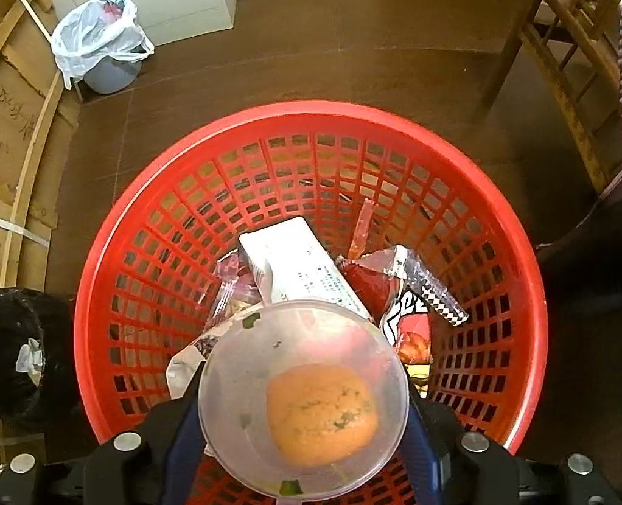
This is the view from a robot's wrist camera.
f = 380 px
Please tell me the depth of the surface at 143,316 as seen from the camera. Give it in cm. 18.5 cm
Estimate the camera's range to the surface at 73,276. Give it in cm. 76.1 cm
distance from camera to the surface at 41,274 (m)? 0.741 m
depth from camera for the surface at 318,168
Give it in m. 0.211 m
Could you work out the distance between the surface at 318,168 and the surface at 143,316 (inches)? 5.0 in
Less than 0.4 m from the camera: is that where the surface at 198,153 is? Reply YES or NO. YES
